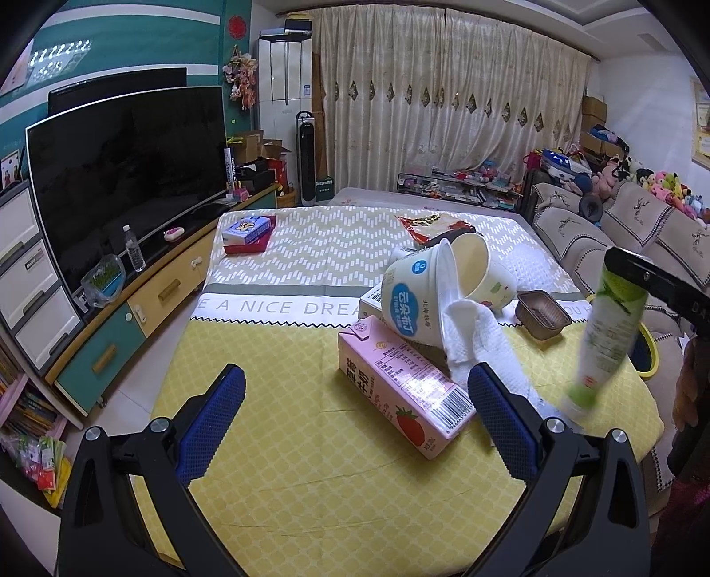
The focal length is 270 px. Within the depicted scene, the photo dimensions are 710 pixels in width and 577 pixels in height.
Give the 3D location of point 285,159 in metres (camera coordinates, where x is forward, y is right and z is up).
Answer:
(2.193, -0.593, 1.189)

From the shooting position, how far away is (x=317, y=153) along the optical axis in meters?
2.437

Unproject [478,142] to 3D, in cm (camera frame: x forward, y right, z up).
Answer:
(232.9, 131.5, 157.2)

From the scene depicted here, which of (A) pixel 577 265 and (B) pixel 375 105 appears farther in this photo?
(B) pixel 375 105

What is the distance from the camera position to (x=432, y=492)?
15.5cm

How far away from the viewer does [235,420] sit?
19.8cm

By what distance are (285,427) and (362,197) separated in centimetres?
233.7

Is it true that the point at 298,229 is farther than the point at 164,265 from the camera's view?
No

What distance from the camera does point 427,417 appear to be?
161mm

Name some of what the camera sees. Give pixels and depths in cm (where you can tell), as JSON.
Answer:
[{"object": "pink strawberry milk carton", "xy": [400, 386], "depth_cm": 18.0}, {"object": "yellow tablecloth", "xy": [275, 444], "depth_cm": 18.5}, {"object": "crumpled paper towel", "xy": [479, 337], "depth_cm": 19.8}, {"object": "sofa", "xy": [621, 222]}, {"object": "beige bowl", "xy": [484, 275], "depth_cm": 25.2}, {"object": "blue label", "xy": [413, 298], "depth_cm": 19.1}]

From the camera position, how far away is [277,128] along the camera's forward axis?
6.904 ft

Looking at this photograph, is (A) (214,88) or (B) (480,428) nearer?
(B) (480,428)

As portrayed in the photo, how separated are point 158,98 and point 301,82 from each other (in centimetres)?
144.6

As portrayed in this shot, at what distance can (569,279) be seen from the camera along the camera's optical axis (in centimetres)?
38.1

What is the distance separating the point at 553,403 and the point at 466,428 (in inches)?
4.22

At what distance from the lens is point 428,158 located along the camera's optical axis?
2.593 meters

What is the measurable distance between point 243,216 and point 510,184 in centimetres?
272.3

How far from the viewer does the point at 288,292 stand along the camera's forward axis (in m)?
0.336
